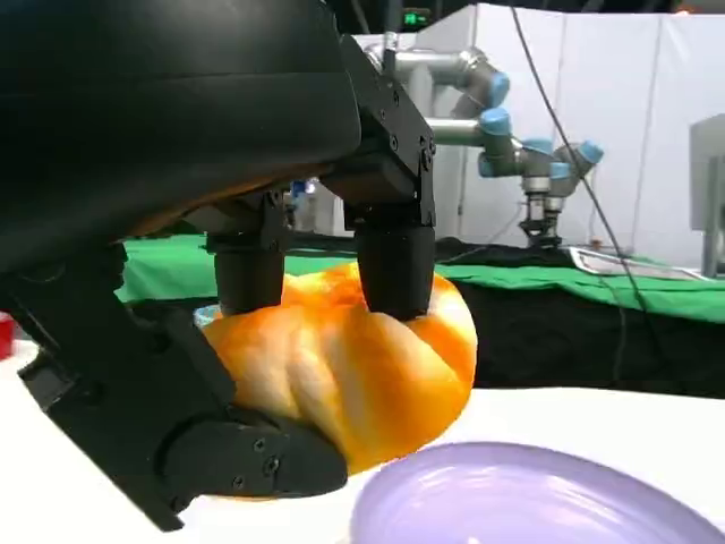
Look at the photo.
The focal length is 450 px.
viewer distance to the purple plate at pixel (534, 503) (meters): 0.3
more distant: the spot at (446, 175) or the spot at (466, 258): spot at (446, 175)
lens-to-spot at (645, 71) distance (meters): 1.9
spatial distance the purple plate at pixel (534, 503) to the spot at (607, 18) (meters): 2.3
the spot at (645, 71) distance from the spot at (480, 520) (meters): 2.2
camera depth of the spot at (538, 202) (meters): 1.2
closer one (the spot at (480, 520), the spot at (607, 18)): spot at (480, 520)
lens-to-spot at (658, 129) distance (meters): 1.9
